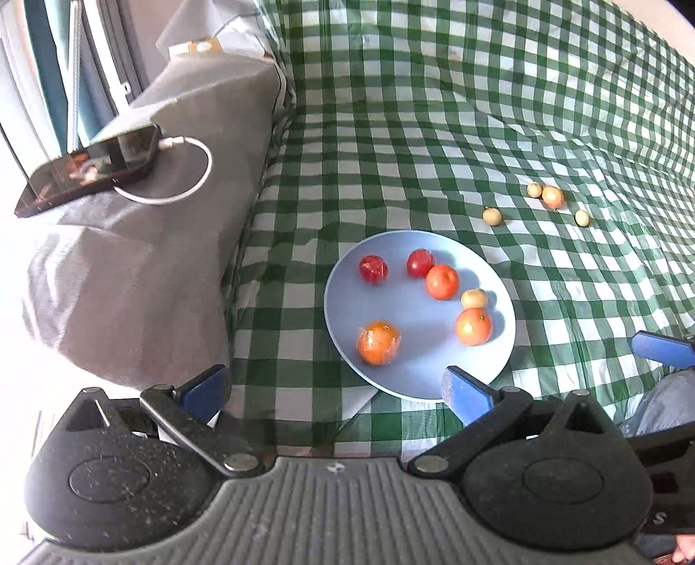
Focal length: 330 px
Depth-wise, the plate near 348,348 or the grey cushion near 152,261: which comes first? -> the grey cushion
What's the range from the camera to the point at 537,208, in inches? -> 17.0 in
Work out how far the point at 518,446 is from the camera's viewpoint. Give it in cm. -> 6.0 cm
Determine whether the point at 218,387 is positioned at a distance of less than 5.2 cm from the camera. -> no
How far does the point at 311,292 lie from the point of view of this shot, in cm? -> 33.7 cm
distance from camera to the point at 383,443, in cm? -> 26.3 cm
